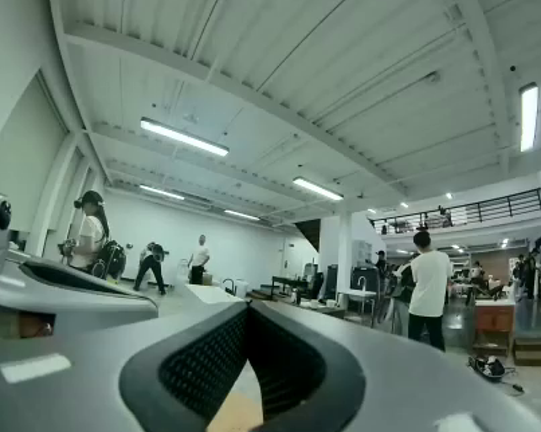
Would the surface at [365, 208] be more than 6 ft from the camera in this shot? Reply YES or NO.
YES
From where this photo was taken, how far away is the surface at [128, 146]? A rough figure will do.
The estimated depth of the surface at [128, 146] from the camera is 10 ft.
Farther one, the surface at [365, 101] or the surface at [227, 223]?
Checking the surface at [365, 101] against the surface at [227, 223], the farther from the camera turns out to be the surface at [227, 223].
Report the depth value at the surface at [242, 52]. A rough figure will do.
The z-distance from the camera to the surface at [242, 52] is 4 ft.
Please determine whether the surface at [168, 50] is closer to the camera than the surface at [200, 165]. Reply YES or NO.
YES
Checking: how far is the surface at [168, 50] from the surface at [128, 146]? A rough figure will do.
The direct distance between the surface at [168, 50] and the surface at [128, 146] works out to 8 ft.
